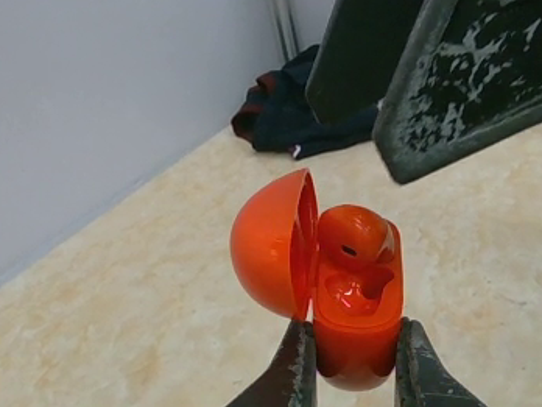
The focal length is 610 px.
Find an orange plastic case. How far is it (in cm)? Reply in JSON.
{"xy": [330, 264], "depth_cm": 13.8}
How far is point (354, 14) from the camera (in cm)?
17.1
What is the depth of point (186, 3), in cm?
80.5
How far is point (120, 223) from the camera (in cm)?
72.7
